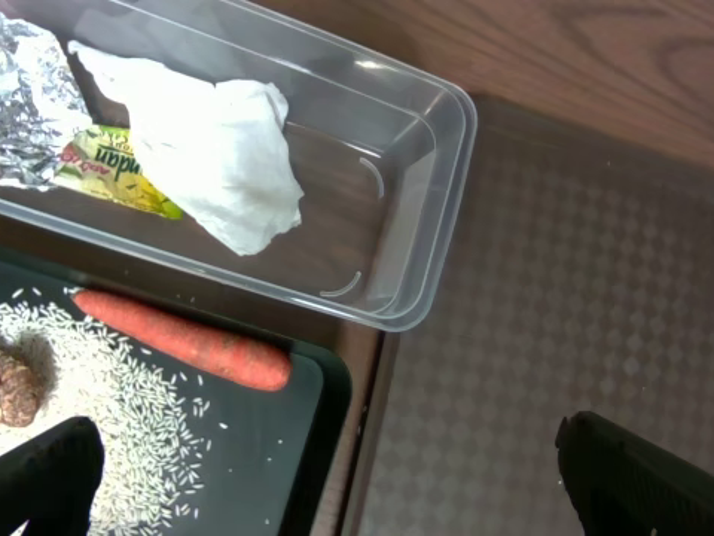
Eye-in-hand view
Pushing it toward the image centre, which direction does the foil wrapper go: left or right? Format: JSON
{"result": "right"}
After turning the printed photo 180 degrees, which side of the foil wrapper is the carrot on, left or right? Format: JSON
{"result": "left"}
